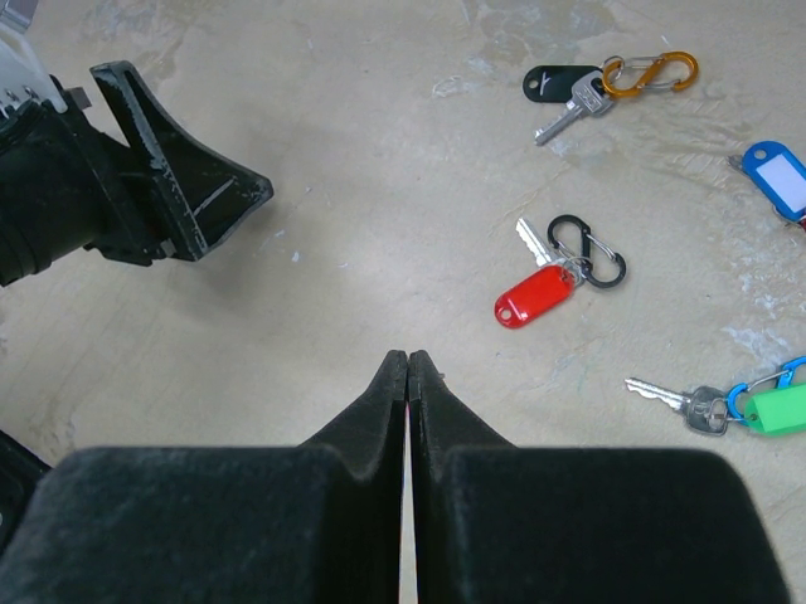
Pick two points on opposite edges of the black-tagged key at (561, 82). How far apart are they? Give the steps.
Physical size: about 2.3 cm
Edges: (561, 66), (561, 102)
Apparent size = 102 - 66 = 36 px
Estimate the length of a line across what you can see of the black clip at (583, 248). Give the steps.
Physical size: about 5.2 cm
Edges: (552, 220), (620, 282)
Apparent size = sqrt((620 - 552)^2 + (282 - 220)^2) = 92 px
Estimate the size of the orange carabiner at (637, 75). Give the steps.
Physical size: about 5.2 cm
Edges: (602, 78), (698, 70)
Apparent size = sqrt((698 - 602)^2 + (78 - 70)^2) = 96 px
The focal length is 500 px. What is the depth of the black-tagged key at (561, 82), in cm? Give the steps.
Depth = focal length * physical size / apparent size = 500 * 2.3 / 36 = 31.9 cm
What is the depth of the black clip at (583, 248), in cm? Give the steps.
Depth = focal length * physical size / apparent size = 500 * 5.2 / 92 = 28.3 cm
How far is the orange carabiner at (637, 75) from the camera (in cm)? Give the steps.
Depth = focal length * physical size / apparent size = 500 * 5.2 / 96 = 27.1 cm
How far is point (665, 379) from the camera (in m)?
0.265
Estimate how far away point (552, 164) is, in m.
0.295
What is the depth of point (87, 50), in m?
0.424
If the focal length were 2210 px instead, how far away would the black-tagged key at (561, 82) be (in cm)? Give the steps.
Depth = focal length * physical size / apparent size = 2210 * 2.3 / 36 = 141.2 cm
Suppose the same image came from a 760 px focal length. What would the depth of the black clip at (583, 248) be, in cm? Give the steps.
Depth = focal length * physical size / apparent size = 760 * 5.2 / 92 = 43.0 cm
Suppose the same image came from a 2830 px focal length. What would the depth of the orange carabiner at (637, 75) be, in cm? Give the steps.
Depth = focal length * physical size / apparent size = 2830 * 5.2 / 96 = 153.3 cm
